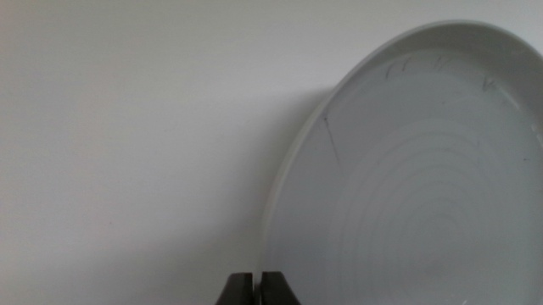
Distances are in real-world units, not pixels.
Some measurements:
### Say how far the spot at (x=160, y=261) is from the spot at (x=221, y=195).
3.4 cm

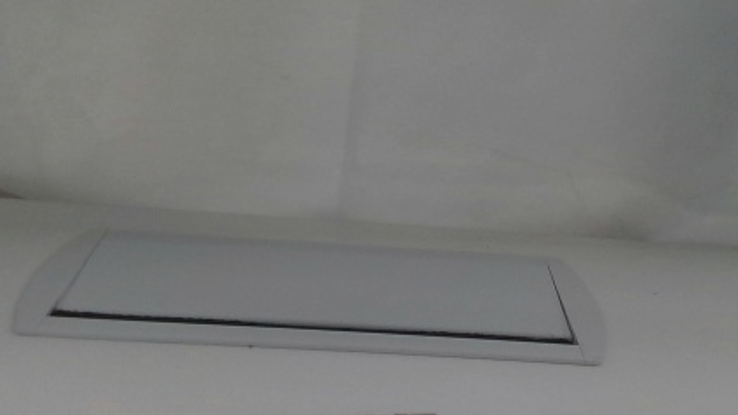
### Say how far the spot at (x=517, y=407) is from the spot at (x=396, y=227).
20.4 cm

